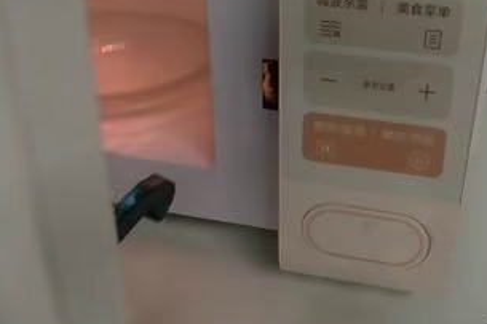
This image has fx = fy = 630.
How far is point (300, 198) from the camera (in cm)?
27.8
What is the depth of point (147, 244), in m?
0.332
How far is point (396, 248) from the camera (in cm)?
27.9
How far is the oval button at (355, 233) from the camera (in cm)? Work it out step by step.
Actual size ≈ 5.7 cm
Edge pixels: (301, 225), (429, 245)
Size in pixels = √((429 - 301)² + (245 - 225)²) = 130 px
Depth = focal length · actual size / size in pixels = 630 · 5.7 / 130 = 27.6 cm
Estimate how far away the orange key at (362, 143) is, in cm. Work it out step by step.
Actual size ≈ 5.8 cm
Edge pixels: (303, 136), (444, 153)
Size in pixels = √((444 - 303)² + (153 - 136)²) = 142 px
Depth = focal length · actual size / size in pixels = 630 · 5.8 / 142 = 25.7 cm
